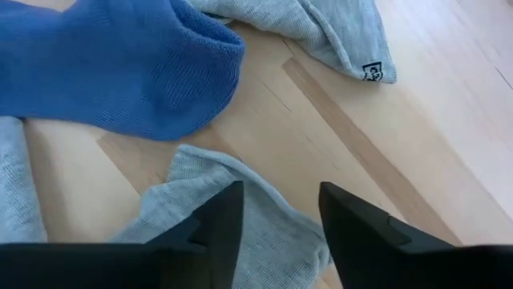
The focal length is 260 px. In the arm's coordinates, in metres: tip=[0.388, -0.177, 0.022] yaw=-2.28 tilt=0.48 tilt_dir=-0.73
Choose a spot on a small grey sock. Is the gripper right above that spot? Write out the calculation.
Small grey sock: at (264, 229)
Going straight down, the gripper lands at: (281, 191)
Gap right in the picture ≈ -0.007 m
Gap up in the picture ≈ -0.016 m
Picture right, in the arm's axes = (cos(yaw), sin(yaw)) = (cos(-2.28), sin(-2.28)) = (-0.651, -0.759)
Picture up, in the arm's axes = (-sin(yaw), cos(yaw)) = (0.759, -0.651)
Move = gap right * picture right + gap up * picture up = -0.007 * (-0.651, -0.759) + (-0.016) * (0.759, -0.651) = (-0.008, 0.016) m
New position = tip + move = (0.388, -0.177) + (-0.008, 0.016) = (0.380, -0.161) m
Distance to move = sqrt((-0.008)^2 + 0.016^2) = 0.018 m
Lined up (within 0.02 m)? 0.018 < 0.02, so yes
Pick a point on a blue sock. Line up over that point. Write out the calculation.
Blue sock: at (120, 72)
Going straight down, the gripper lands at: (281, 191)
Gap right in the picture ≈ -0.063 m
Gap up in the picture ≈ 0.046 m
Picture right, in the arm's axes = (cos(yaw), sin(yaw)) = (cos(-2.28), sin(-2.28)) = (-0.651, -0.759)
Picture up, in the arm's axes = (-sin(yaw), cos(yaw)) = (0.759, -0.651)
Move = gap right * picture right + gap up * picture up = -0.063 * (-0.651, -0.759) + 0.046 * (0.759, -0.651) = (0.076, 0.018) m
New position = tip + move = (0.388, -0.177) + (0.076, 0.018) = (0.464, -0.159) m
Distance to move = sqrt(0.076^2 + 0.018^2) = 0.078 m
Lined up before moving (within 0.02 m)? 0.078 >= 0.02, so no
